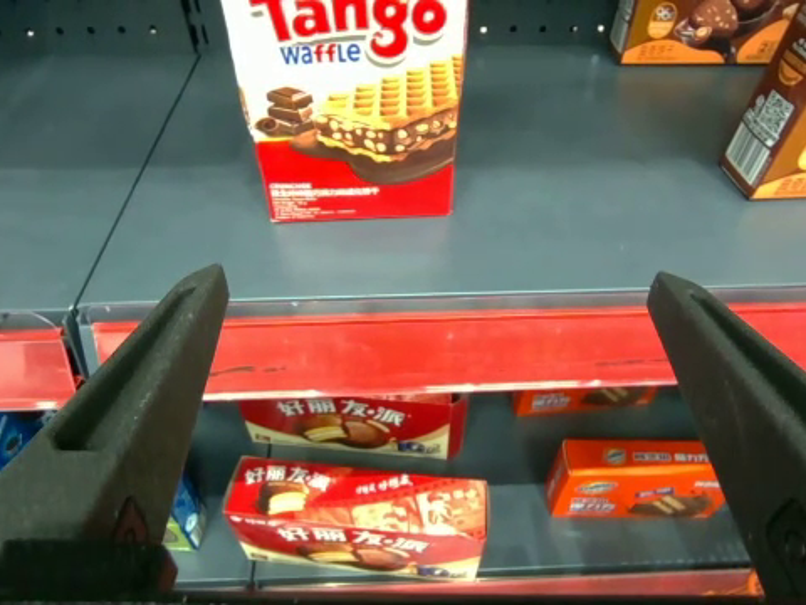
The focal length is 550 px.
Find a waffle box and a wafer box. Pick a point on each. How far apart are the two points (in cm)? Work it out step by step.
Waffle box: at (363, 520), depth ~ 46.5 cm
Wafer box: at (643, 479), depth ~ 52.5 cm
Offset in the image plane ~ 26.6 cm
Depth offset = 52.5 - 46.5 = 6.0 cm
Straight-line distance = sqrt(offset in the image plane**2 + depth offset**2) = sqrt(26.6**2 + 6.0**2) = 27.3 cm
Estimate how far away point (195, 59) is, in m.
0.40
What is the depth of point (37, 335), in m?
0.23
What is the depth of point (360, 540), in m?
0.48
